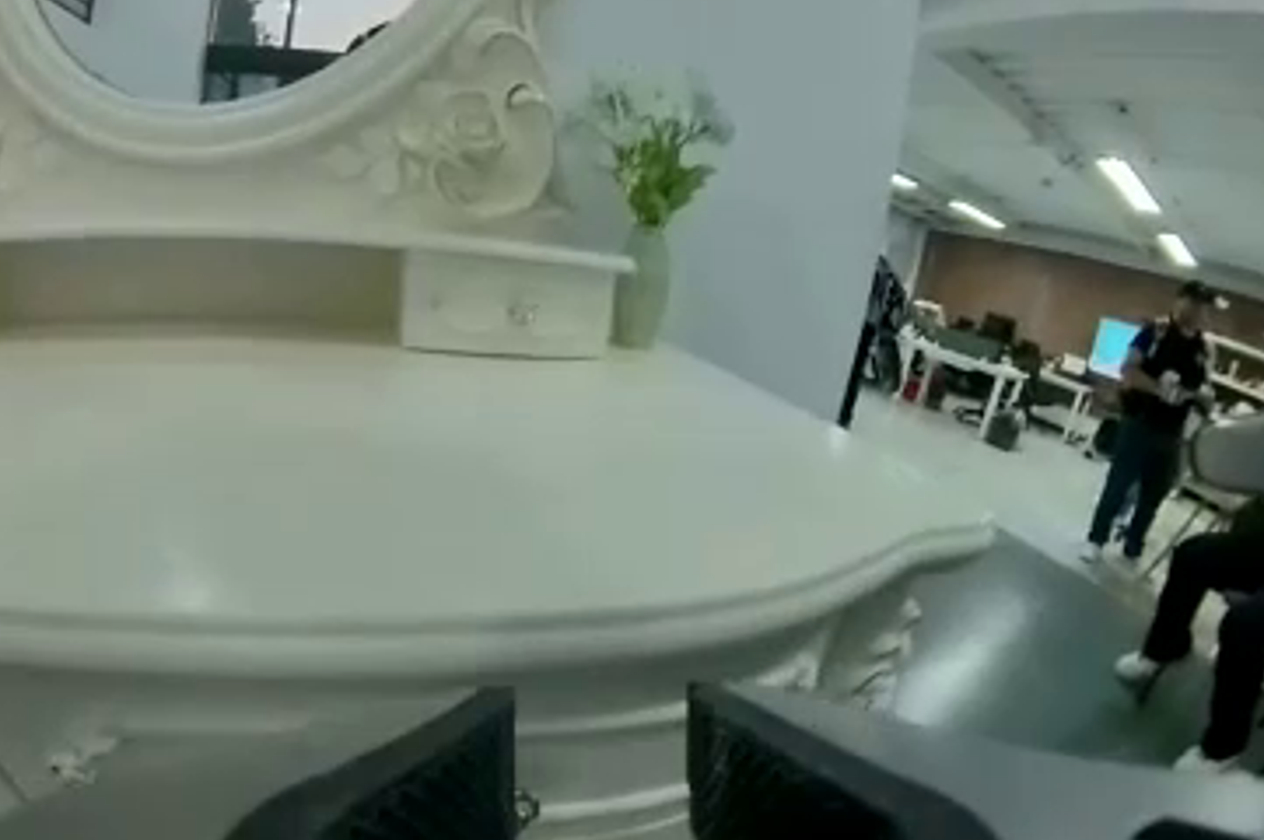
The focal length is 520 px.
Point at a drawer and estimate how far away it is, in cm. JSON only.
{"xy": [460, 306], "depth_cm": 38.3}
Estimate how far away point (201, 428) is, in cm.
21.8
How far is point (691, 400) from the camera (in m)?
0.392
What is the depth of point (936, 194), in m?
4.043
